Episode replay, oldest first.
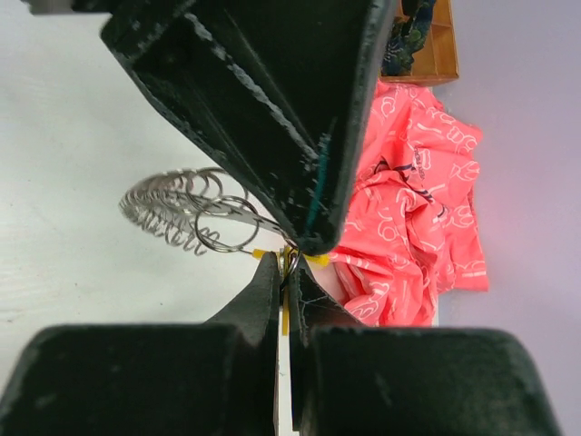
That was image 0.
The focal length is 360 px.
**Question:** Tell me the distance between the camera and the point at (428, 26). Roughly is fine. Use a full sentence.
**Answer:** Relative to the camera, the point at (428, 26) sits at a depth of 46cm.

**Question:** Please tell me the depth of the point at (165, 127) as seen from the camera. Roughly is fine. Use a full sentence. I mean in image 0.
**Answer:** The image puts the point at (165, 127) at a depth of 32cm.

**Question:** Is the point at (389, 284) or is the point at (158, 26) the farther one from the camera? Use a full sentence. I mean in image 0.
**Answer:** Checking the point at (389, 284) against the point at (158, 26), the farther from the camera turns out to be the point at (389, 284).

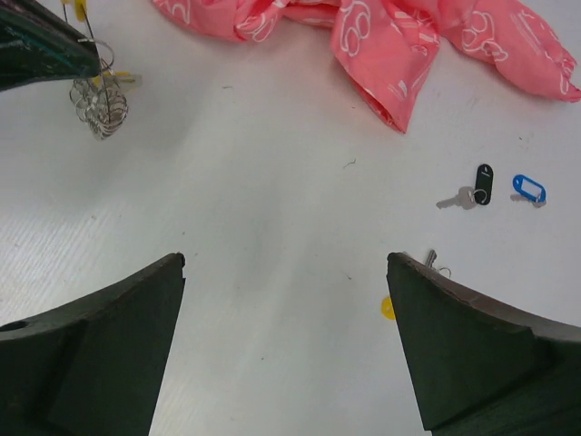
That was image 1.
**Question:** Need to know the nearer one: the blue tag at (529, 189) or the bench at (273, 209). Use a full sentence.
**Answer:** Between the blue tag at (529, 189) and the bench at (273, 209), the one more in the foreground is the bench.

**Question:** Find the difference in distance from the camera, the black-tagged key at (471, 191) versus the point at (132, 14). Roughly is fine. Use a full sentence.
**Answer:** Taking the point at (132, 14) as the reference, the black-tagged key at (471, 191) is farther away by 9cm.

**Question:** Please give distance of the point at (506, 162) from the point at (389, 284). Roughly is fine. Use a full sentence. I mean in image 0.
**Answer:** The vector from the point at (506, 162) to the point at (389, 284) has a length of 36cm.

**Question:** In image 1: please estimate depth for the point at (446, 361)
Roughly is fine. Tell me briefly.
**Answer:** The depth of the point at (446, 361) is 10cm.

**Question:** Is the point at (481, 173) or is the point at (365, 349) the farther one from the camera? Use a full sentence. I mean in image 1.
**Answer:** Between the point at (481, 173) and the point at (365, 349), the object deeper in the scene is the point at (481, 173).

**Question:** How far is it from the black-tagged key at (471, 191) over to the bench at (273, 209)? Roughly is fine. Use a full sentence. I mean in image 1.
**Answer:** The segment joining the black-tagged key at (471, 191) and the bench at (273, 209) has a length of 23cm.

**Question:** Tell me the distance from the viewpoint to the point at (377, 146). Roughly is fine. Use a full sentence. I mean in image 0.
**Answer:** From the look of it, the point at (377, 146) is 44cm from the camera.

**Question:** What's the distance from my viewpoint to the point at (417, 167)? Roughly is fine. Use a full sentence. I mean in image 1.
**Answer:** Seen from the camera, the point at (417, 167) lies at a depth of 37cm.

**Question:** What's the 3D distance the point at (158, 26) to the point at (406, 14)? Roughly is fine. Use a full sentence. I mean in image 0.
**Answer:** The point at (406, 14) lies at a distance from the point at (158, 26) of about 52cm.

